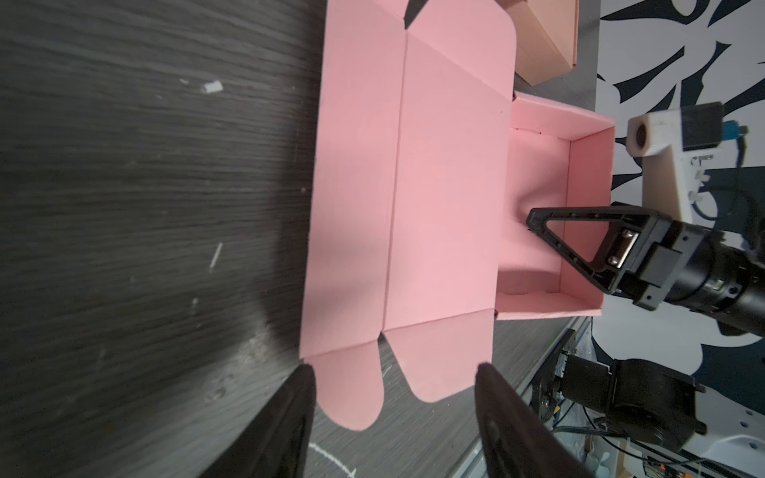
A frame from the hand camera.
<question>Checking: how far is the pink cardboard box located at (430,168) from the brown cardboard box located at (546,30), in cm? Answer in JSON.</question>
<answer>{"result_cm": 17.1}</answer>
